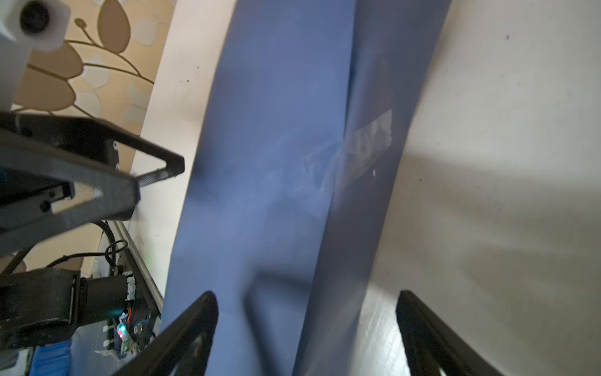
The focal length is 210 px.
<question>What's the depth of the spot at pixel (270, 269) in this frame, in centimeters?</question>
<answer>9.9 cm</answer>
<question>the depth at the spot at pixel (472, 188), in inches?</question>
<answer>4.7 in</answer>
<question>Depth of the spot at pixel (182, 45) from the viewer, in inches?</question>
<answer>17.3 in</answer>
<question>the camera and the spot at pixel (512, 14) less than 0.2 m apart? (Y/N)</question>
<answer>Y</answer>
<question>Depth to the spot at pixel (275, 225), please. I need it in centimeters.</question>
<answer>9.9 cm</answer>
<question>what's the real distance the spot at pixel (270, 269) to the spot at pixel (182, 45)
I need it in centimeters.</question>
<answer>52.1 cm</answer>
